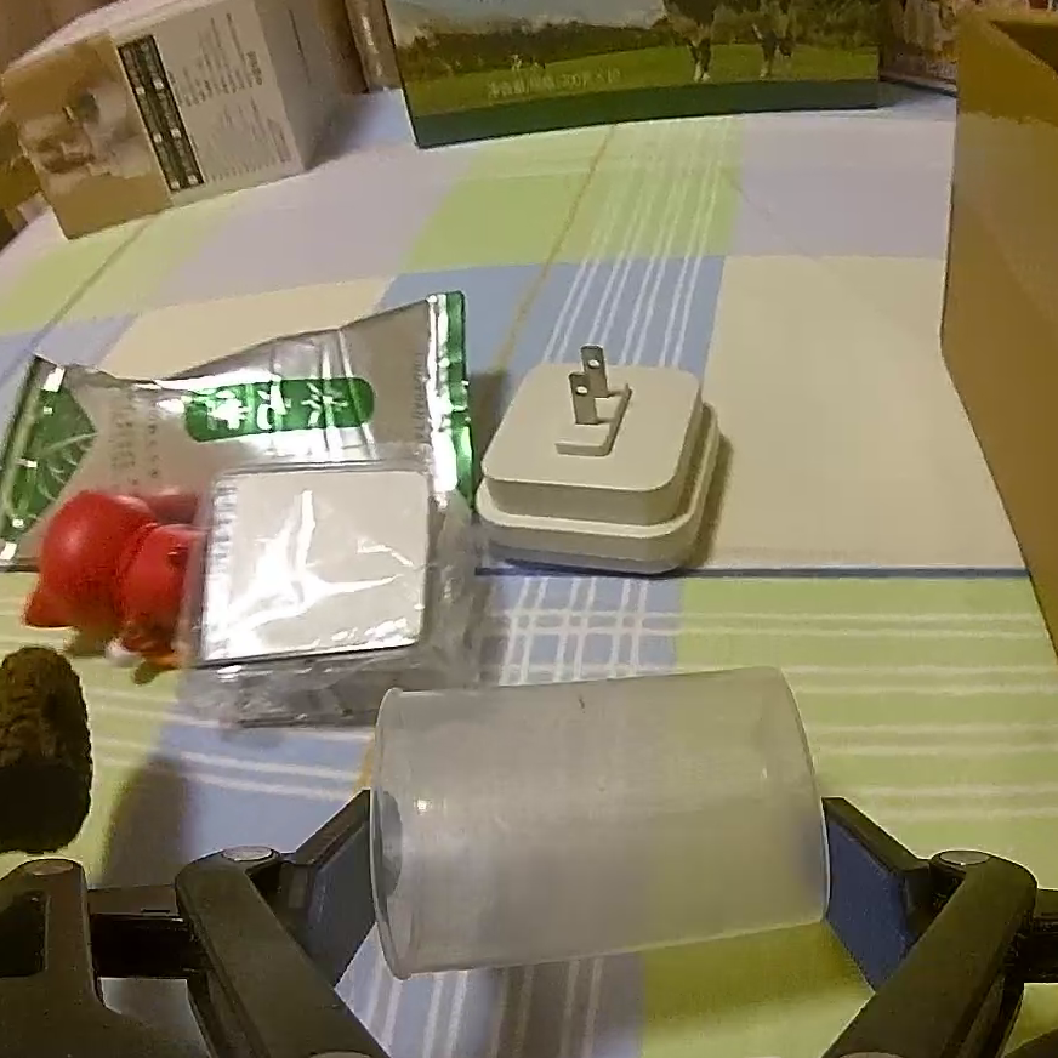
Width of the white plug adapter please. Measure in inches. 2.5
I'd like to know which is nearer the camera: the cardboard box at 192,89 or the white plug adapter. white plug adapter
Depth estimate for the red toy, please. Measure in inches. 9.6
